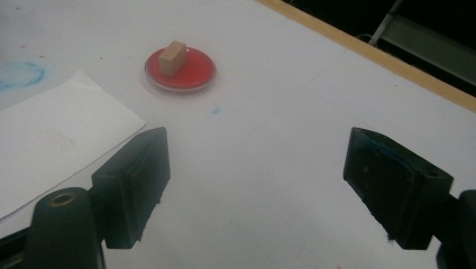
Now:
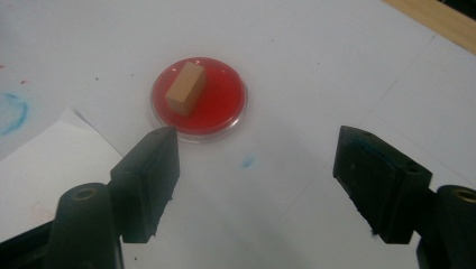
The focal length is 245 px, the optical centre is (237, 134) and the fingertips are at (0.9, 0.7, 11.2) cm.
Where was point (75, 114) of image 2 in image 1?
[84, 76]
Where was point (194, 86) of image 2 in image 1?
[179, 52]
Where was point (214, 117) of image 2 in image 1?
[192, 79]
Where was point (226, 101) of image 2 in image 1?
[200, 71]
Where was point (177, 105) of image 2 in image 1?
[167, 64]
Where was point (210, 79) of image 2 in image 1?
[190, 56]
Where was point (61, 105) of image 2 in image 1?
[72, 71]
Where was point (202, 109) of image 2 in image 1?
[183, 74]
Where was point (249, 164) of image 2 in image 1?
[218, 111]
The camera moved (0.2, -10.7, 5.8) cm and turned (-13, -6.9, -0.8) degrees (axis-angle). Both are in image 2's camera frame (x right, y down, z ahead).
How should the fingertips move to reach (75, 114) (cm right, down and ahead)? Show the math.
Same point in image 1: (84, 76)
Lens distortion: small
Corrected for the turn = (84, 76) rotated by (13, 6.9, 0.8) degrees = (113, 17)
Disparity in y = 17 - 114 = -97 px
Pixels from centre = 17 - 134 = -117 px
Depth = (focal length · move down - pixels from centre · move ahead) / disparity = (245 · (-10.7) - (-117) · 5.8) / (-97) = (-2621.5 - (-678.6)) / (-97) = -1942.9 / (-97) = 20.0 cm
Right of the camera = (x - centre x) · depth / focal length = (75 - 237) · 20.0 / 245 = -13.2 cm
Down from the camera = (y - centre y) · depth / focal length = (114 - 134) · 20.0 / 245 = -1.6 cm
From the fingertips = (right, down, depth) - fingertips = (-13.2, -1.6, 20.0) - (0.9, 0.7, 11.2) = (-14.1, -2.3, 8.8) cm
If I closed now, would that point be between the fingertips? no
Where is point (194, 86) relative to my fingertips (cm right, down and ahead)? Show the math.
Same point in image 1: (179, 52)
Lens distortion: small
Corrected for the turn = (179, 52) rotated by (13, 6.9, 0.8) degrees = (207, -14)
Disparity in y = -14 - 86 = -100 px
Pixels from centre = -14 - 134 = -148 px
Depth = (focal length · move down - pixels from centre · move ahead) / disparity = (245 · (-10.7) - (-148) · 5.8) / (-100) = (-2621.5 - (-858.4)) / (-100) = -1763.1 / (-100) = 17.6 cm
Right of the camera = (x - centre x) · depth / focal length = (194 - 237) · 17.6 / 245 = -3.1 cm
Down from the camera = (y - centre y) · depth / focal length = (86 - 134) · 17.6 / 245 = -3.4 cm
From the fingertips = (right, down, depth) - fingertips = (-3.1, -3.4, 17.6) - (0.9, 0.7, 11.2) = (-4.0, -4.1, 6.4) cm
If I closed now, would that point be between the fingertips? no
